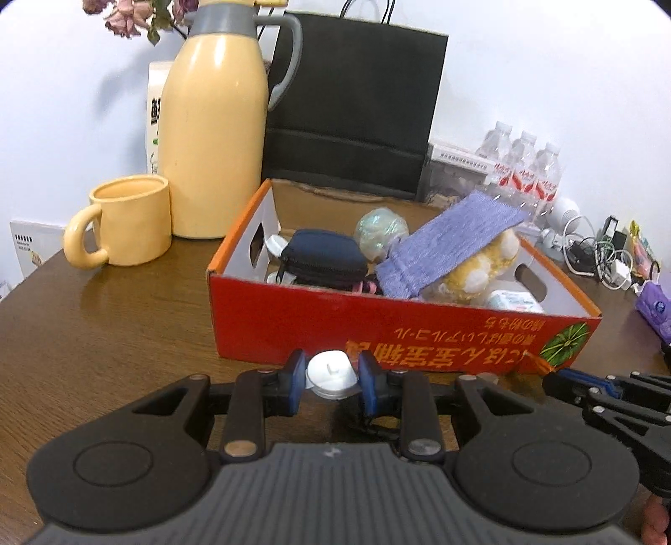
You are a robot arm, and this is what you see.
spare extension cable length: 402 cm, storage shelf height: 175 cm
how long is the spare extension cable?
The spare extension cable is 402 cm long.
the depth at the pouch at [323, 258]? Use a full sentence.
From the lens, the pouch at [323, 258] is about 24 centimeters away.
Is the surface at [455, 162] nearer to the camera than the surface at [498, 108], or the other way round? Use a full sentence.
Comparing the surface at [498, 108] with the surface at [455, 162], the nearer to the camera is the surface at [455, 162].
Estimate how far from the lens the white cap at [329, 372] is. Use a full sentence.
The distance from the camera to the white cap at [329, 372] is 13 centimeters.
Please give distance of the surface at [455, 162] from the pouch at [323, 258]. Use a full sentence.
In the real scene, the surface at [455, 162] and the pouch at [323, 258] are separated by 27 centimeters, point to point.
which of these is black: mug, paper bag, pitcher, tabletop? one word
Bag
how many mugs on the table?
There is one mug.
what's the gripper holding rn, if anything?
It's holding a small round white object between its two fingertips.
